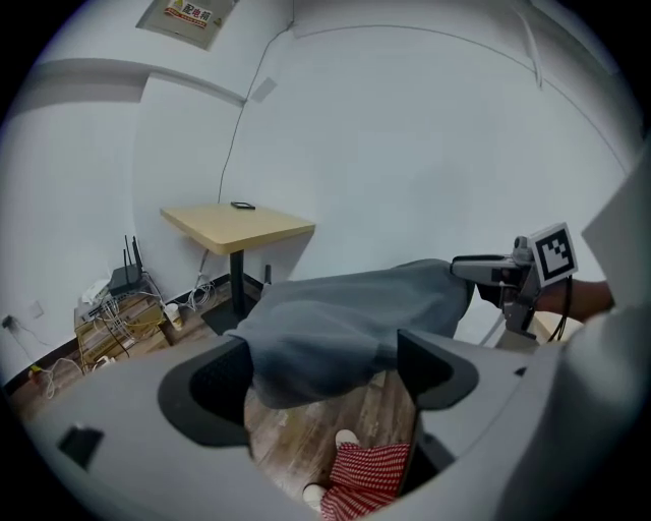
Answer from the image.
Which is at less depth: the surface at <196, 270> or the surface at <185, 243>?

the surface at <185, 243>

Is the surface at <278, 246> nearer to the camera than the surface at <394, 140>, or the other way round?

the surface at <394, 140>

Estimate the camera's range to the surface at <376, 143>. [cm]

62.8 centimetres

